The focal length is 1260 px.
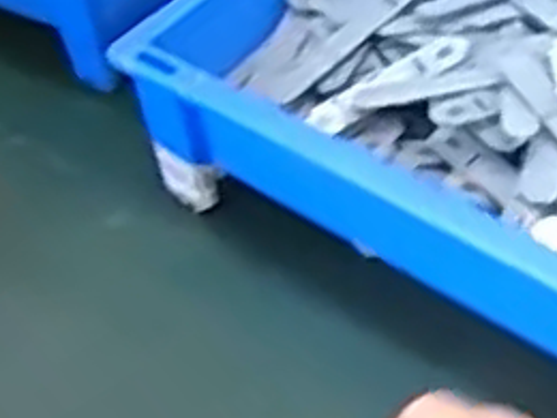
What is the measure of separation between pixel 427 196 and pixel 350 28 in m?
0.105

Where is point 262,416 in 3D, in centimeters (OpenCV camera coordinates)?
(-0.7, 9.2, 57.2)

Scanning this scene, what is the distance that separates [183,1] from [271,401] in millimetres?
183

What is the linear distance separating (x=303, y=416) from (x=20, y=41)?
0.837 feet

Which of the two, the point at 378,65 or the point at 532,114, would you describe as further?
the point at 378,65

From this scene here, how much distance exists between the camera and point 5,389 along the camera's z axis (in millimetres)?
566

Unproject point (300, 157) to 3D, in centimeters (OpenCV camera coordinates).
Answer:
(0.9, -2.1, 51.4)

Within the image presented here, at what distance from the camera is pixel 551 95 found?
500mm

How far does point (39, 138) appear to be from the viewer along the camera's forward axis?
64.0cm

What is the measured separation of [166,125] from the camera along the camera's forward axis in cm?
55.3

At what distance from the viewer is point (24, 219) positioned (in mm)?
606

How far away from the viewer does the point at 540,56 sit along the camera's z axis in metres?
0.513

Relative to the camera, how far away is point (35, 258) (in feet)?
1.937

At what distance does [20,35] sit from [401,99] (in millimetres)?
243

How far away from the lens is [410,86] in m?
0.530

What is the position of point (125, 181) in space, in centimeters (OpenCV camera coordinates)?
(-7.2, -1.3, 60.1)

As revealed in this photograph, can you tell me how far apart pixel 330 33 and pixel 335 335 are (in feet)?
0.445

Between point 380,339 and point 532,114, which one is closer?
point 532,114

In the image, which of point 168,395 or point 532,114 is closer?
point 532,114

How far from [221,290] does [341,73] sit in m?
0.113

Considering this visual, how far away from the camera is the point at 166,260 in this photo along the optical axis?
58.0cm
